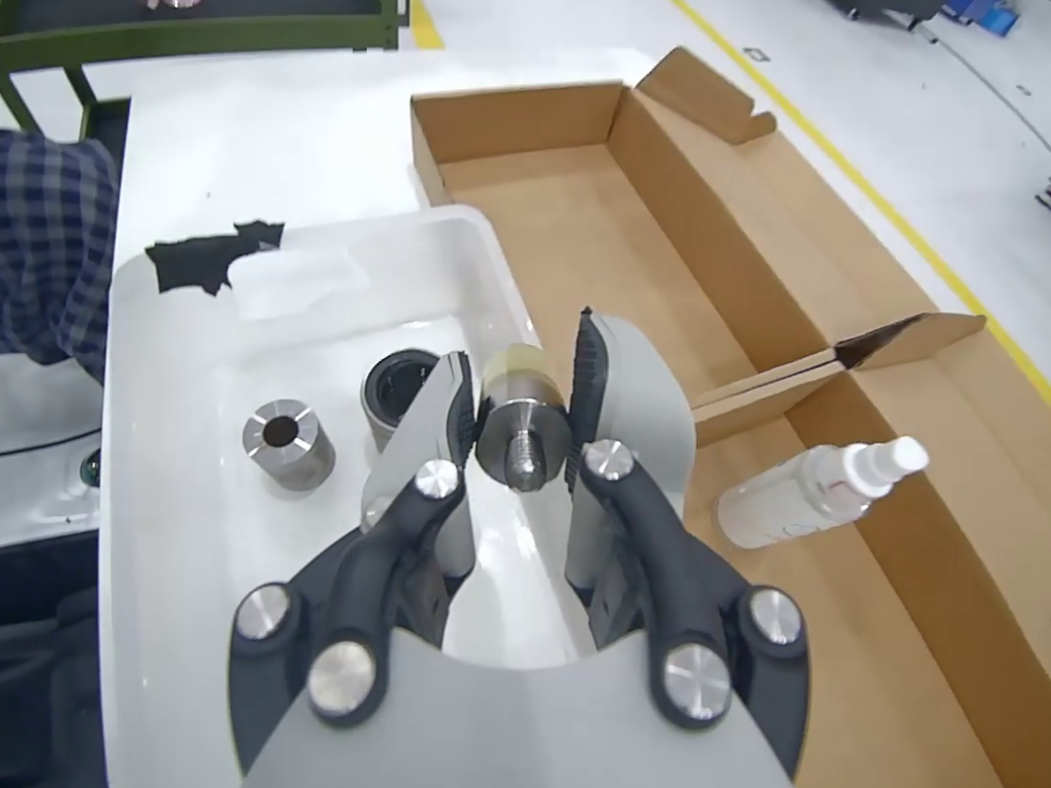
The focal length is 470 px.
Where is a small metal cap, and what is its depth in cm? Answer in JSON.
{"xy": [695, 676], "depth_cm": 5.5}
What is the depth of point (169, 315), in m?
0.260
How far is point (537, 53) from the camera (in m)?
0.581
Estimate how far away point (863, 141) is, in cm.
195.3
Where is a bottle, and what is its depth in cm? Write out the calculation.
Pixel: (822, 487)
Edges: (810, 449), (834, 526)
Size in pixels = √((834 - 810)² + (526 - 449)²) = 81 px
True size ≈ 4.0 cm
Depth = focal length · true size / size in pixels = 470 · 4.0 / 81 = 23.2 cm
